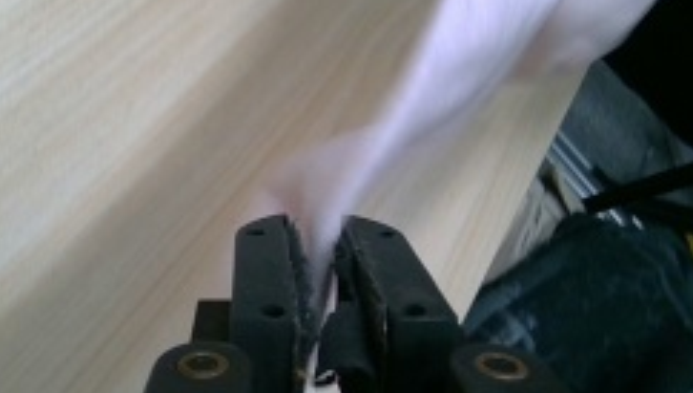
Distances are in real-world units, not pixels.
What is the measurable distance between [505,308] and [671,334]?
80 millimetres

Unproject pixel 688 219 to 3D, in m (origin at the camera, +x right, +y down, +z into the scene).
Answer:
(0.583, 0.043, 1.159)

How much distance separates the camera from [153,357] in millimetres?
139

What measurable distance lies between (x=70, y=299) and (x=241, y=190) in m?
0.055

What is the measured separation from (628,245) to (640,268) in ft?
0.038

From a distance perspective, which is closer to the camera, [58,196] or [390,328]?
[390,328]

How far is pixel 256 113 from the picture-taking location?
0.588 ft

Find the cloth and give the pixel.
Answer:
[496, 24]

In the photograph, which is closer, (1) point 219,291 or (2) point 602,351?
(1) point 219,291

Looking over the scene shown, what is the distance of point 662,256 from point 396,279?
0.250 m

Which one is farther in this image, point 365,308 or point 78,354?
point 78,354

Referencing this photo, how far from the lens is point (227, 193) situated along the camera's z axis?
16.5cm

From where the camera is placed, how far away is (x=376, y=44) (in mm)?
217

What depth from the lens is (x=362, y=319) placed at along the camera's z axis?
87 millimetres

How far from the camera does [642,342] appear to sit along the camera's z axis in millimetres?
272

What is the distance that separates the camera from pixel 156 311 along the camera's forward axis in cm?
14.3

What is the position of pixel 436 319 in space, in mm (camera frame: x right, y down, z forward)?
(10, 15, 76)

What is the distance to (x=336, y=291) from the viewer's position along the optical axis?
97 mm
